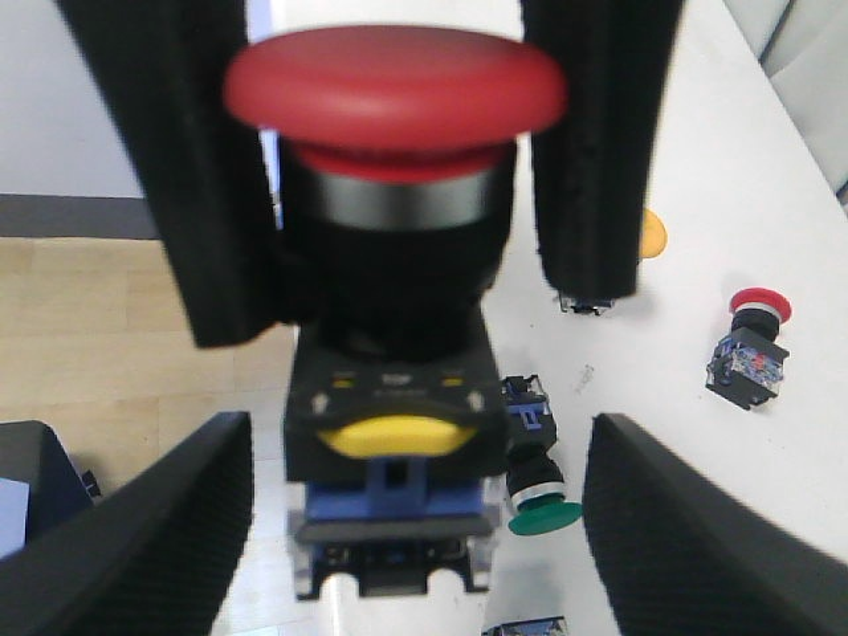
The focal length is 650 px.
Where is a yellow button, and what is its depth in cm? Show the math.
Position in the image: (384, 436)
Endpoints: (320, 437), (472, 434)
Apparent size = sqrt((472 - 320)^2 + (437 - 434)^2) = 152 px
Real size ≈ 2.2 cm
Depth = focal length * real size / apparent size = 650 * 2.2 / 152 = 9.4 cm
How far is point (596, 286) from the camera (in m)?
0.09
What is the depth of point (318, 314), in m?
0.10
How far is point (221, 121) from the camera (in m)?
0.08
